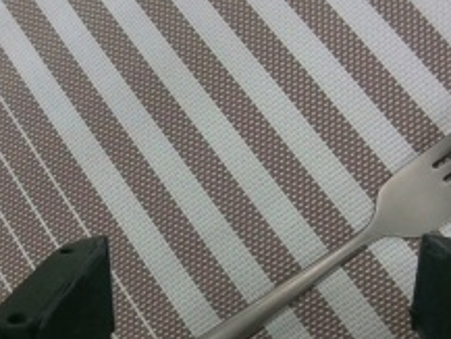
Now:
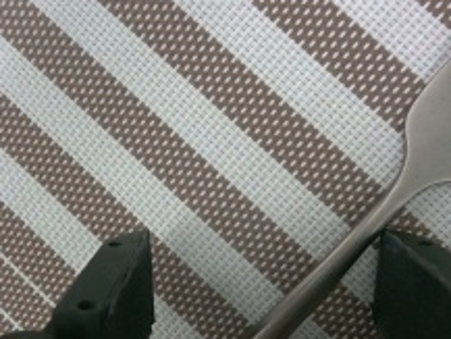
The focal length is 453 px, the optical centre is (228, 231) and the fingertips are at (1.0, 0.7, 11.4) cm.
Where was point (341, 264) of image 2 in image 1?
[317, 275]
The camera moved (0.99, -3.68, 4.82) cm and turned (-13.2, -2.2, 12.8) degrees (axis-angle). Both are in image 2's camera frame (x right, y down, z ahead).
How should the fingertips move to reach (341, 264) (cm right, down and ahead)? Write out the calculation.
Match in image 1: (317, 275)
Lens distortion: small
Without the rotation = (317, 275) rotated by (13.2, 2.2, -12.8) degrees = (332, 148)
Parallax in y = 148 - 264 = -116 px
Pixels from centre = 148 - 231 = -83 px
Depth = (focal length · move down - pixels from centre · move ahead) / parallax = (453 · (-3.68) - (-83) · 4.82) / (-116) = (-1667.04 - (-400.06)) / (-116) = -1266.98 / (-116) = 10.9 cm
Right of the camera = (x - centre x) · depth / focal length = (341 - 228) · 10.9 / 453 = 2.7 cm
Down from the camera = (y - centre y) · depth / focal length = (264 - 231) · 10.9 / 453 = 0.8 cm
From the fingertips = (right, down, depth) - fingertips = (2.7, 0.8, 10.9) - (1.0, 0.7, 11.4) = (1.7, 0.1, -0.5) cm
Would closing now pinch that exact spot? yes
